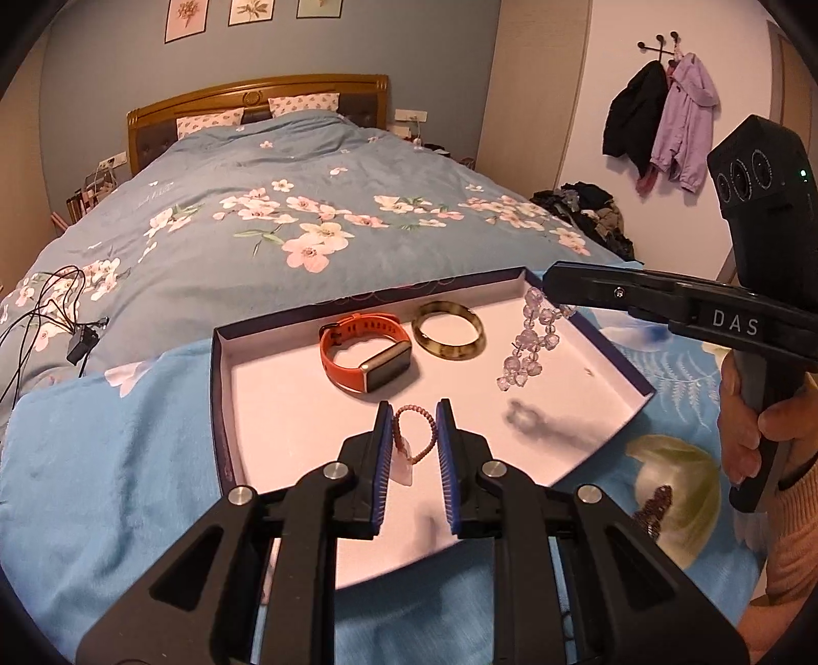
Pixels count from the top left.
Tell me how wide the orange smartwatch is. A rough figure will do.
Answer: Approximately 7 cm.
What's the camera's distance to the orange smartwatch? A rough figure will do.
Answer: Approximately 21 cm.
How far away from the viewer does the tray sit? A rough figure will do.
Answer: Approximately 18 cm.
